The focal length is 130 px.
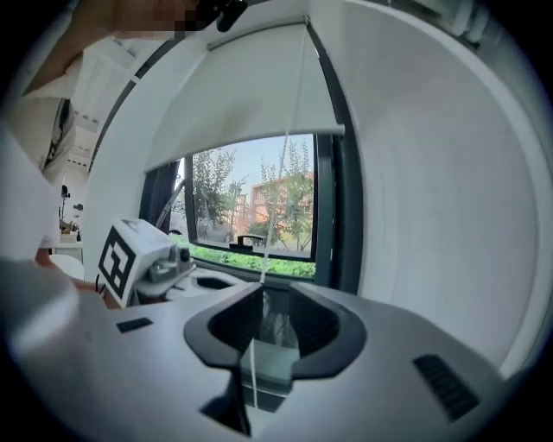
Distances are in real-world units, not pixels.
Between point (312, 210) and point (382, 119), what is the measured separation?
1.204 feet

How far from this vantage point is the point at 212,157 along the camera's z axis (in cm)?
56.7

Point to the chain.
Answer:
(282, 163)

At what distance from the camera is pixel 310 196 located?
1.543 feet

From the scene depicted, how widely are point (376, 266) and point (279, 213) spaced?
394 millimetres

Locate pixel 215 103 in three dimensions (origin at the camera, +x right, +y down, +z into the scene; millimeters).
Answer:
(-193, -359, 306)

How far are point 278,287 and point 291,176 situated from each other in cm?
38.3

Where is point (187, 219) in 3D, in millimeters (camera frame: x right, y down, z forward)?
(-488, 8, 631)

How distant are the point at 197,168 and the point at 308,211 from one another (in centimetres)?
59.9

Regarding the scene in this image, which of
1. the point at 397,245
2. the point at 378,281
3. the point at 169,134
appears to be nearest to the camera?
the point at 397,245

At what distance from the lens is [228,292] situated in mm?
80

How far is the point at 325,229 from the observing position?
0.858ft

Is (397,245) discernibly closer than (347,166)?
Yes

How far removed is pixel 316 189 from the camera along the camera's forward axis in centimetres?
44.7

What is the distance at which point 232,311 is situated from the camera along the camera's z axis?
0.204 ft

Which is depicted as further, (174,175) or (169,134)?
(174,175)

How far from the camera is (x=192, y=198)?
62.5 centimetres

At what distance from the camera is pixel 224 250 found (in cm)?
60.0
